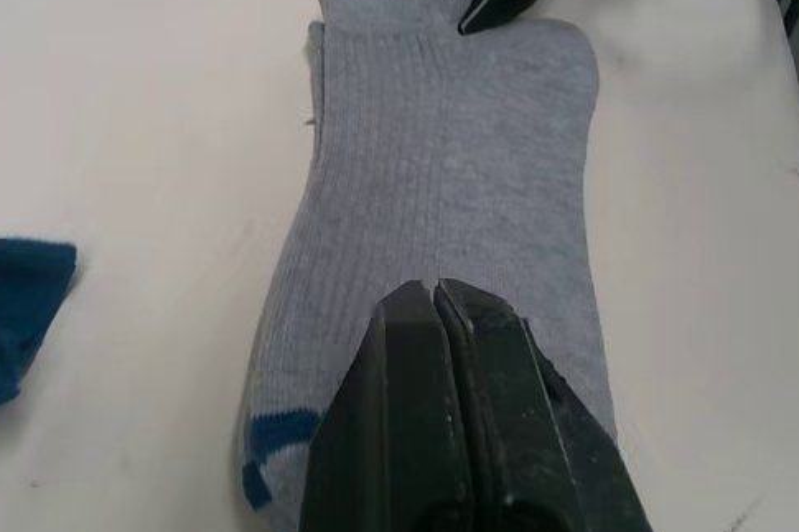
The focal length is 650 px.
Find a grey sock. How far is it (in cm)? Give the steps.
Pixel: (450, 135)
Edge pixels: (283, 250), (584, 236)
Apparent span = √((584 − 283)² + (250 − 236)²) = 301 px
True span ≈ 7.7 cm
Depth = focal length × true span / apparent span = 650 × 7.7 / 301 = 16.6 cm
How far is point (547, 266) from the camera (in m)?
0.152
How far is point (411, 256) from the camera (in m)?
0.145
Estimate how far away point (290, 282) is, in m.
0.145
